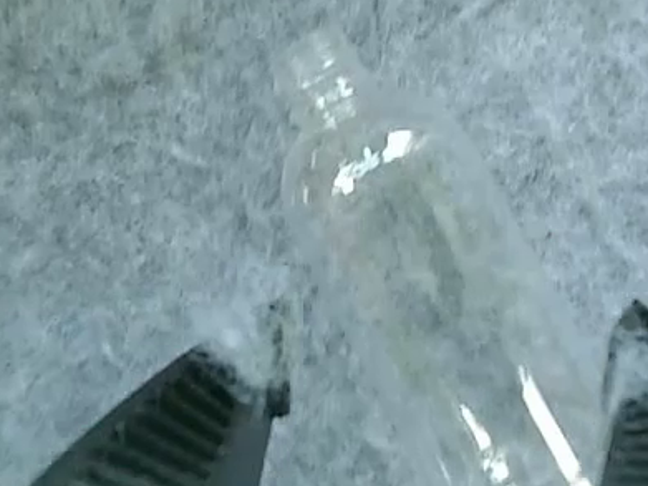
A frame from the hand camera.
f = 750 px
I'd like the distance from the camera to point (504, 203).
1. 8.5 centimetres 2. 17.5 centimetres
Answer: 2
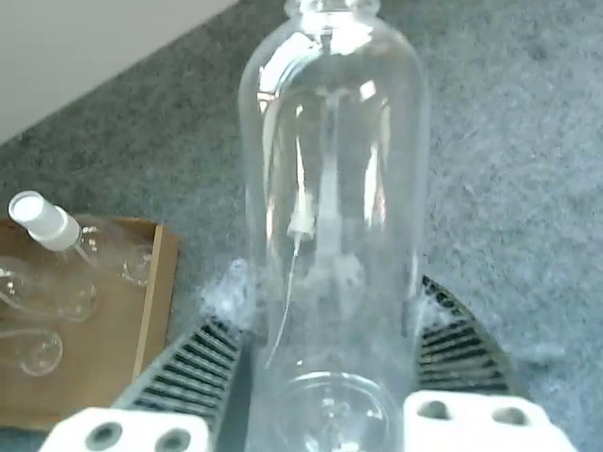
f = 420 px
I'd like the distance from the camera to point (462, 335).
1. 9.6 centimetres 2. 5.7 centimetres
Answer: 1
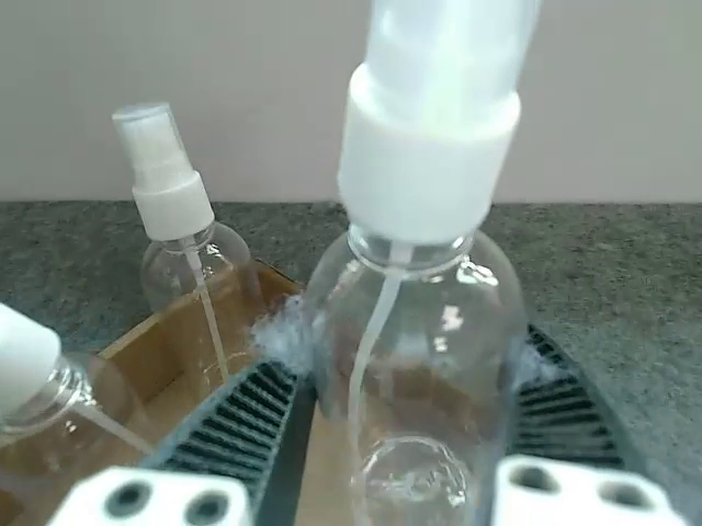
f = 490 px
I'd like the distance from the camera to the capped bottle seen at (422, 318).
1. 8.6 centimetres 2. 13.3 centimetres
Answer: 1
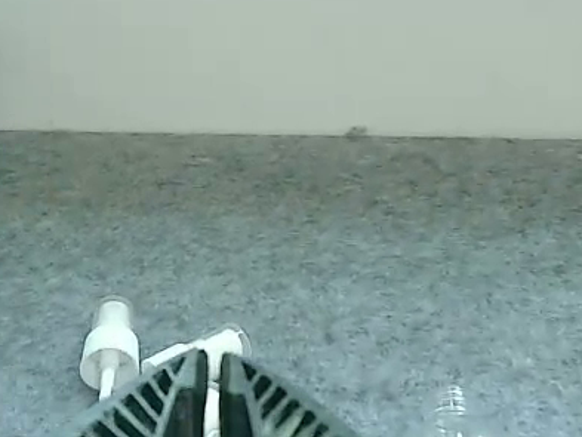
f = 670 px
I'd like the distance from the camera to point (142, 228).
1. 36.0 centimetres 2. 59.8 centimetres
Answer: 1
